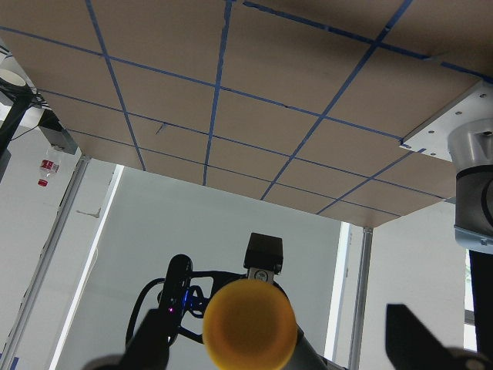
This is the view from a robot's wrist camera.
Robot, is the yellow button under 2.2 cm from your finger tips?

Yes

